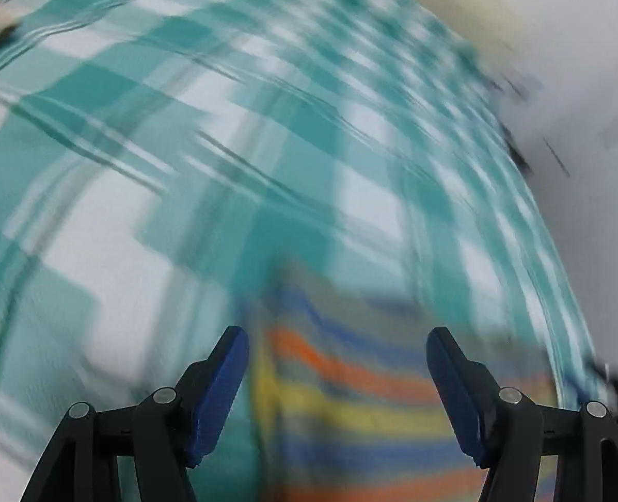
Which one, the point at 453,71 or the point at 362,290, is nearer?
the point at 362,290

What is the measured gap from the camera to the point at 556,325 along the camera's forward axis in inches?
18.83

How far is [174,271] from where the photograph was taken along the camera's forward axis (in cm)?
19.5

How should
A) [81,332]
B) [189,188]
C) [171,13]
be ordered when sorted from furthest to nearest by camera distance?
[171,13] > [189,188] > [81,332]

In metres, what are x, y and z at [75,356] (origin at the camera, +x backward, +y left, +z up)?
(-0.136, 0.133, -0.059)

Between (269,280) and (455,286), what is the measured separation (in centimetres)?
24.3

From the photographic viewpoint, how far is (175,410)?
2.82 inches

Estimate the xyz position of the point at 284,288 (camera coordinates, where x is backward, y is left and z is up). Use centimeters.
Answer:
(-23.4, 1.8, -2.7)

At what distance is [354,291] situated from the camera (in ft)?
0.880

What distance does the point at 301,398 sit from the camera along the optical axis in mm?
197

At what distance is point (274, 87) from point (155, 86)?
160mm

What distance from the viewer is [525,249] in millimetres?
579

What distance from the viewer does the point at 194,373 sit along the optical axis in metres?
0.089

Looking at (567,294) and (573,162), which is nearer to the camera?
(567,294)

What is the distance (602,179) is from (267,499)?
5.802ft

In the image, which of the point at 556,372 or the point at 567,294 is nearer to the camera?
the point at 556,372

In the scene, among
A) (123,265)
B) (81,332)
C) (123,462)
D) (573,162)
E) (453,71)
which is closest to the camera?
(123,462)

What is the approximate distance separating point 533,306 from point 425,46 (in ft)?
3.083

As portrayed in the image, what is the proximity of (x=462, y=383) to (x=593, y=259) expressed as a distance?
1500 mm

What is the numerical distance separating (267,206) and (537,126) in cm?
194.4

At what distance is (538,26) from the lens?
949 millimetres

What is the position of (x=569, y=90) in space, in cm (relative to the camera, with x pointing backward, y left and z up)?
(-116.2, -144.1, 91.8)

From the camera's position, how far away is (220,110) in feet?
0.961
